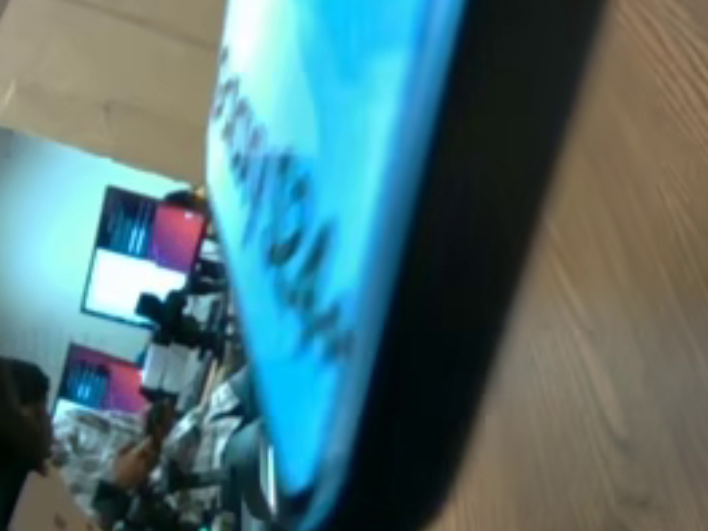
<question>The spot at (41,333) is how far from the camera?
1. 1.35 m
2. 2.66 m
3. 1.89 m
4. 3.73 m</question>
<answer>4</answer>
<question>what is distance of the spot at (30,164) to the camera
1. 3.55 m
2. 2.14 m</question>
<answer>1</answer>
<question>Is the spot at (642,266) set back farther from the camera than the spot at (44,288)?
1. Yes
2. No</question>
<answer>2</answer>
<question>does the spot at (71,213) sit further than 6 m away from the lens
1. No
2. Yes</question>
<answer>1</answer>
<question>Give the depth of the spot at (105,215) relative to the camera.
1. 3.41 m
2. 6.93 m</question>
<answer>1</answer>
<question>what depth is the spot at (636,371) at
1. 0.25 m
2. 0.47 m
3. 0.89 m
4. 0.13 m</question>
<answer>2</answer>
